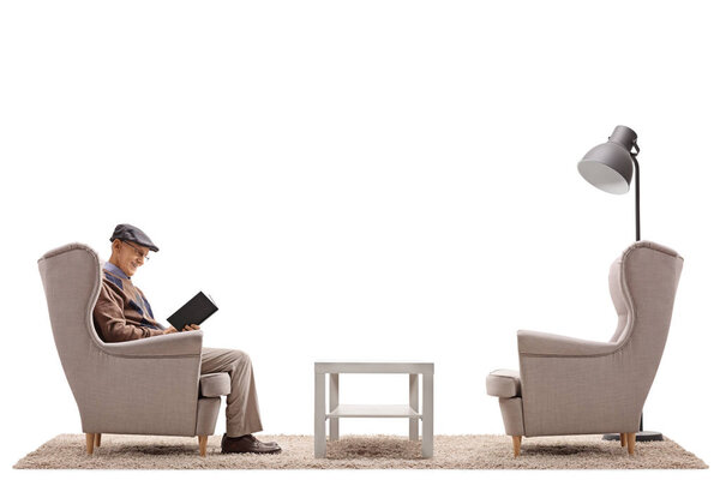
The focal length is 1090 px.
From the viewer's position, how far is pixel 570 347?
582 cm

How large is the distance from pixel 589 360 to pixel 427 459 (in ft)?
3.32

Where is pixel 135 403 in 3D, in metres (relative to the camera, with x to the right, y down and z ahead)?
(-1.19, 0.87, 5.77)

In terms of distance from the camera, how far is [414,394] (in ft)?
21.1

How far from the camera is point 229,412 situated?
5992 mm

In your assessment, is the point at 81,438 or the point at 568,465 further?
the point at 81,438

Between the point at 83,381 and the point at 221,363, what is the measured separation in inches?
29.1

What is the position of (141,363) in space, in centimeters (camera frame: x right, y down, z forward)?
(-116, 65, 579)

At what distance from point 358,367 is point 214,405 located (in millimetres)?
793

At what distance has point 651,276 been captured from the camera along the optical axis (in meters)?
5.91

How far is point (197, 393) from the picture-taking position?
228 inches

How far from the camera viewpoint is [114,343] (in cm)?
581

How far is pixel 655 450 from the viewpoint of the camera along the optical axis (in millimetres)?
6055

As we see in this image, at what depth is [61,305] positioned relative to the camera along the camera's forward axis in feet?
19.1

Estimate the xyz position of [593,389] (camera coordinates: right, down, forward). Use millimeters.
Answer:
(1244, 796, 5820)

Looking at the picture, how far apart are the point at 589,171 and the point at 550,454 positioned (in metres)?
1.80

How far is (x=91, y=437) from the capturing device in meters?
5.89

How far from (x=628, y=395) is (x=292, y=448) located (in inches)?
74.4

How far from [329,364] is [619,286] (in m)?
1.68
